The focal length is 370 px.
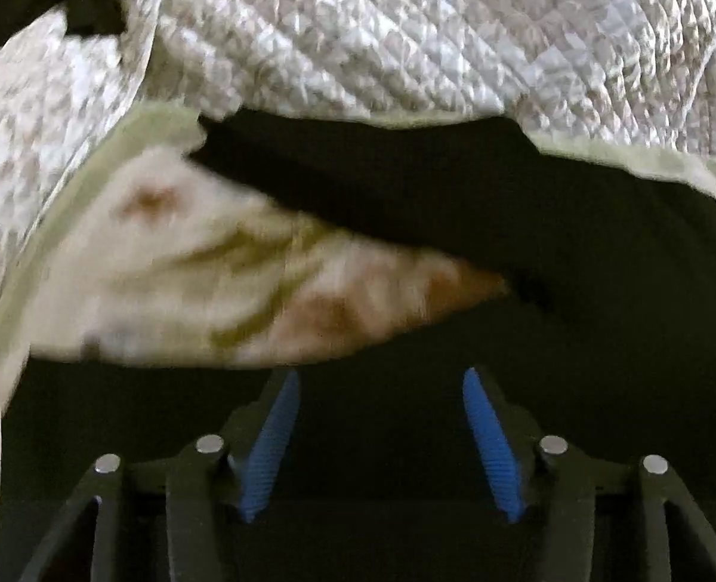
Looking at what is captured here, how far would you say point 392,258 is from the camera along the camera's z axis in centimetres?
23.4

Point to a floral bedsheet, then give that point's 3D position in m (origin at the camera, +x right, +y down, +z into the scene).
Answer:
(206, 253), at (-0.100, -0.024, 0.228)

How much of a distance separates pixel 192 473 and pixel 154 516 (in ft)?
0.064

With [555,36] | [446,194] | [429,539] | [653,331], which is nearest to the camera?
[429,539]

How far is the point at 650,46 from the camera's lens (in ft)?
0.910

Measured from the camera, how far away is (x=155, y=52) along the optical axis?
31.3cm

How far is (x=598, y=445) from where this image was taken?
14.2cm

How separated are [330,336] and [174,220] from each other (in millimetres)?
149

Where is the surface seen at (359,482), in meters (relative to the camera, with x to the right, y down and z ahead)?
(0.000, 0.080, 0.140)

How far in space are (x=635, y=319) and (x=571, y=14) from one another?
36.8 centimetres

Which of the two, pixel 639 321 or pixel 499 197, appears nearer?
pixel 639 321

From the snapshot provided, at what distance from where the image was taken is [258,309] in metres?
0.210

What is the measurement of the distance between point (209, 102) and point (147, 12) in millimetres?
147

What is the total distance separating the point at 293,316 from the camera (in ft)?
0.688

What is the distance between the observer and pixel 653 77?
1.075ft

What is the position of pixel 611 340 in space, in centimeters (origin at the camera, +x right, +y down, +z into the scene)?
(15.0, 3.1, 18.0)

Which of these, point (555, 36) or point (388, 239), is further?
point (555, 36)

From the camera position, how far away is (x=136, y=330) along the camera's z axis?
0.184 m
